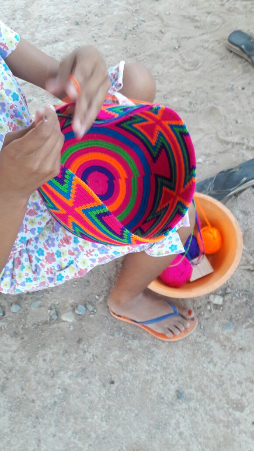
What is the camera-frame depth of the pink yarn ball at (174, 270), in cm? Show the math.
Edges: (187, 257), (163, 283)
Actual span across the line of sight ≈ 11.7 cm
Span in the image = √((187 - 163)² + (283 - 257)²) = 35 px
Focal length ≈ 360 px
Depth = focal length · actual span / span in the image = 360 · 11.7 / 35 = 120.3 cm
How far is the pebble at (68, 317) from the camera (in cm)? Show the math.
Edges: (60, 317), (74, 317)
Actual span across the line of sight ≈ 4.9 cm
Span in the image = 74 - 60 = 14 px
Depth = focal length · actual span / span in the image = 360 · 4.9 / 14 = 126.0 cm
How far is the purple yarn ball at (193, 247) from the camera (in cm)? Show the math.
Edges: (189, 236), (195, 258)
Actual span across the line of sight ≈ 7.9 cm
Span in the image = √((195 - 189)² + (258 - 236)²) = 23 px
Depth = focal length · actual span / span in the image = 360 · 7.9 / 23 = 123.7 cm
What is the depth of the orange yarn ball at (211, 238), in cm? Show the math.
Edges: (209, 225), (209, 254)
Actual span across the line of sight ≈ 10.1 cm
Span in the image = 254 - 225 = 29 px
Depth = focal length · actual span / span in the image = 360 · 10.1 / 29 = 125.4 cm
